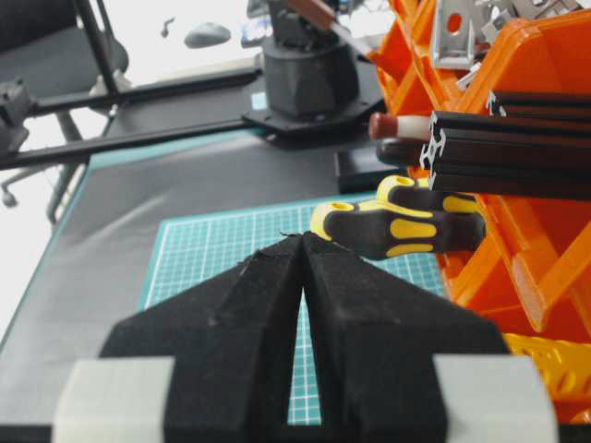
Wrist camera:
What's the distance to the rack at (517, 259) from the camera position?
0.174 meters

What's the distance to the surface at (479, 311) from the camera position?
0.277 meters

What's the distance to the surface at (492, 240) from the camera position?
0.265 meters

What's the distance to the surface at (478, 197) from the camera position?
0.212 meters

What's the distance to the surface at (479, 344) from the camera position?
0.070 meters

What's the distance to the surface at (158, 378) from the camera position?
0.065 meters

